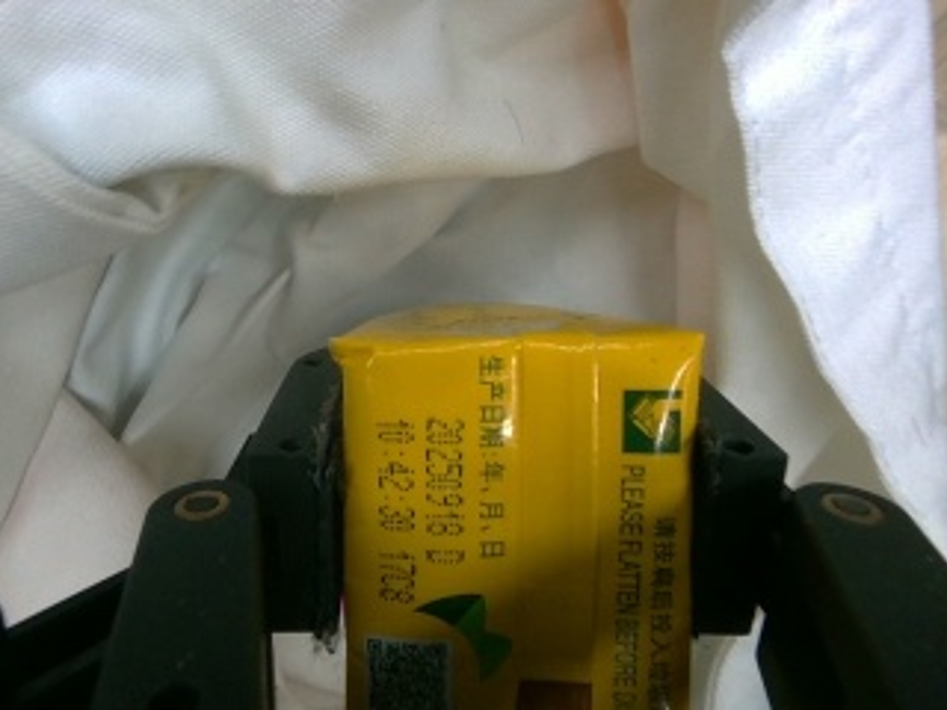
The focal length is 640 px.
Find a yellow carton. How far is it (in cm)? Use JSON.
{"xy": [519, 406], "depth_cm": 7.1}
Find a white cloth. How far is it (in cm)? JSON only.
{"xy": [134, 184], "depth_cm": 10.5}
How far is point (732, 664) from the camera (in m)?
0.136
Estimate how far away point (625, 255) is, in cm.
18.9
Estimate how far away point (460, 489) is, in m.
0.072
